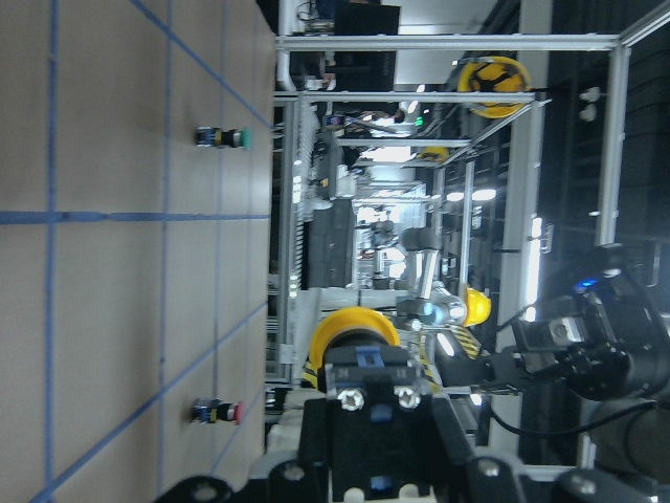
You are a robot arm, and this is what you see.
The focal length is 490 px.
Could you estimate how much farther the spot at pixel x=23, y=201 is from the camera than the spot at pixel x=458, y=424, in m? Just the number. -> 0.25
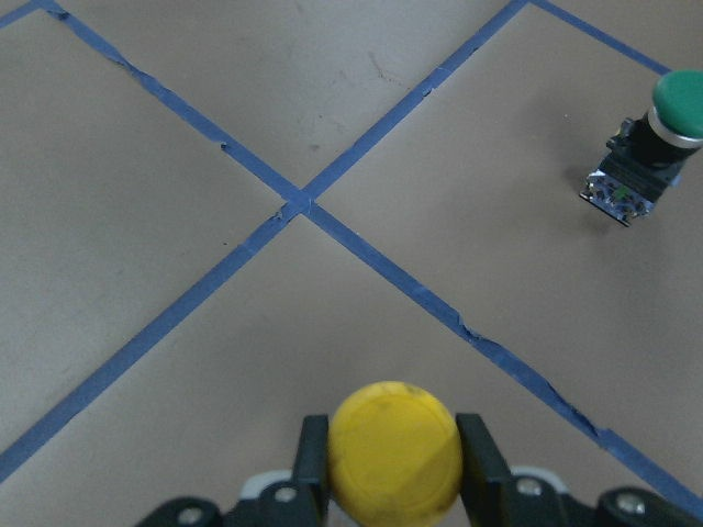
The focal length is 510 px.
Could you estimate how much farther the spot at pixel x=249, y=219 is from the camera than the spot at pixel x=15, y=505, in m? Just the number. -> 0.07
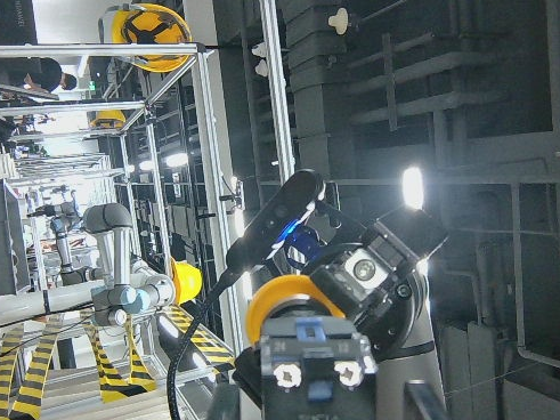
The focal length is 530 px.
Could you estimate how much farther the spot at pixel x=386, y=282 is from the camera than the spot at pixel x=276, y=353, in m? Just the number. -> 0.06
